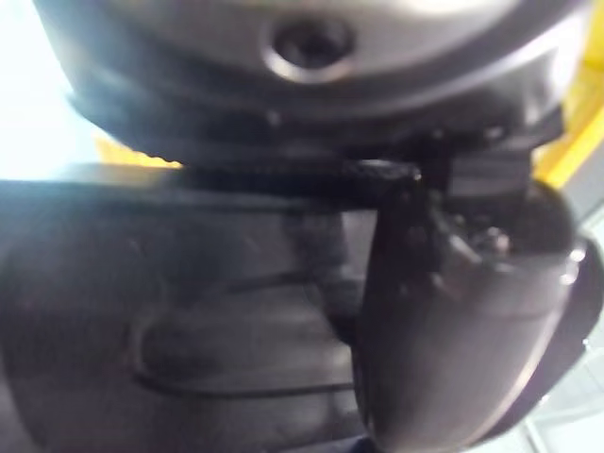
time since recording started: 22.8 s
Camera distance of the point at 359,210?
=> It's about 9.4 centimeters away.
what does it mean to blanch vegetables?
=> boil briefly, then chill in ice water
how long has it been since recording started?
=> it's been 22.8 seconds since recording started.
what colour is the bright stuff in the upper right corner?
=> yellow
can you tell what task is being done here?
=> no, no clear task is visible
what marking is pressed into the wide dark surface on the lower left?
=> a rounded, elongated outline
